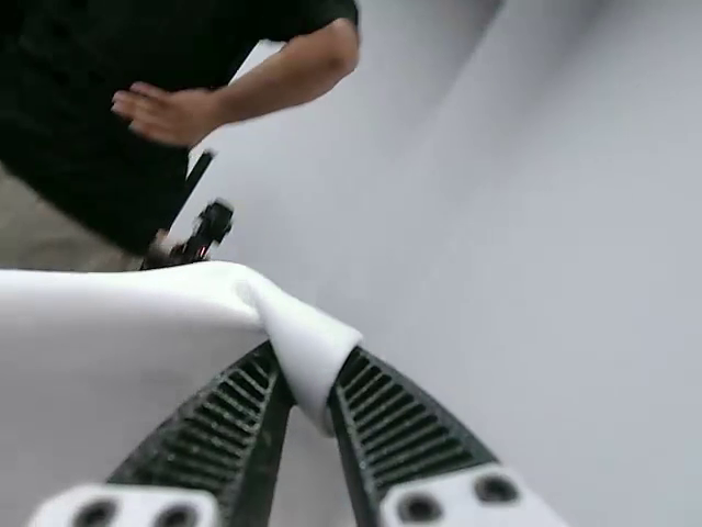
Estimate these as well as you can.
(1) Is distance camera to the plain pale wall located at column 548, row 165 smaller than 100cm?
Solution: No.
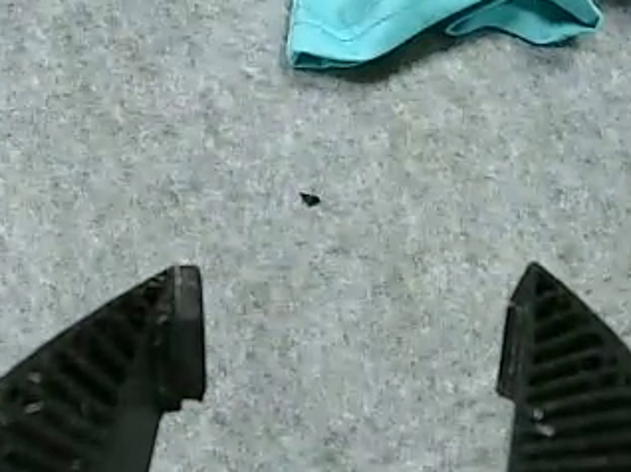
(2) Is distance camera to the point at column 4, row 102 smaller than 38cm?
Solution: Yes.
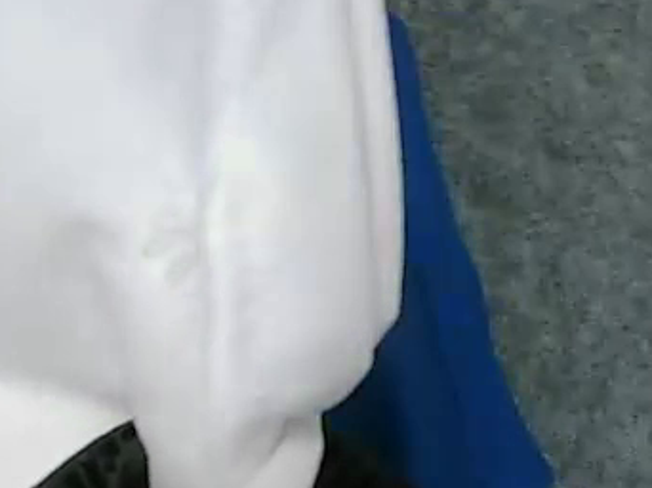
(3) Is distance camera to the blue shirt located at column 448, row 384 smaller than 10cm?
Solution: No.
